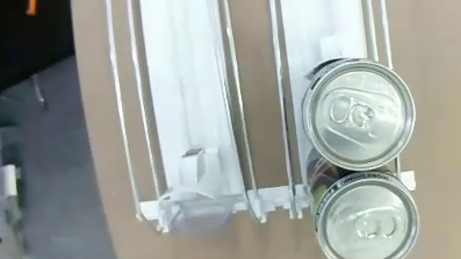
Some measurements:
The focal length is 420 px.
Query: Determine the physical width of the can seen at (x=358, y=105). (in cm)
Result: 5.6
Query: Camera-to-can seen at (x=358, y=105) range (cm)?
Result: 20.1
